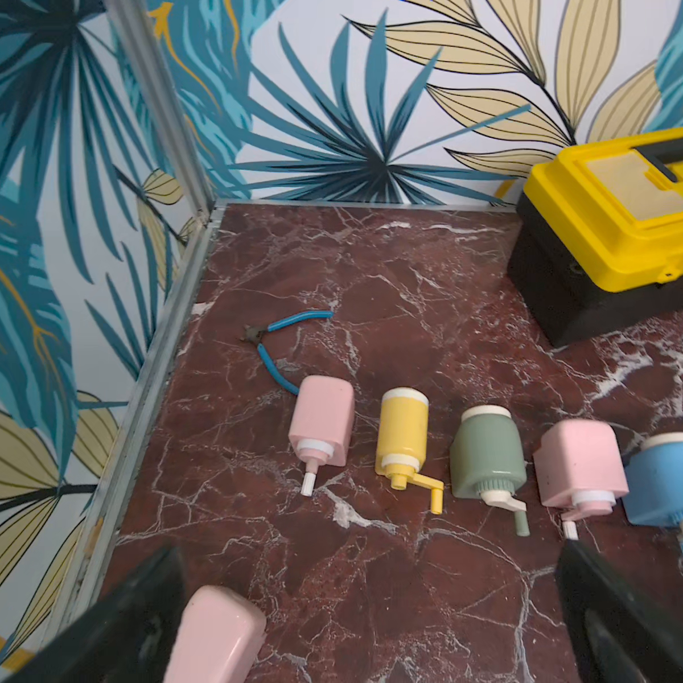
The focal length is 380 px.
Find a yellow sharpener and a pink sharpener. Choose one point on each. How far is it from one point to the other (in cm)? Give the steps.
Yellow sharpener: pixel (403, 414), depth ≈ 36.4 cm
Pink sharpener: pixel (578, 459), depth ≈ 35.3 cm
Difference in the image plane ≈ 16.4 cm
Depth difference = 36.4 − 35.3 = 1.1 cm
Distance = √(difference in the image plane² + depth difference²) = √(16.4² + 1.1²) = 16.4 cm
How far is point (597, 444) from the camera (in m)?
0.361
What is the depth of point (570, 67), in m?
0.516
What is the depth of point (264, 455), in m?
0.424
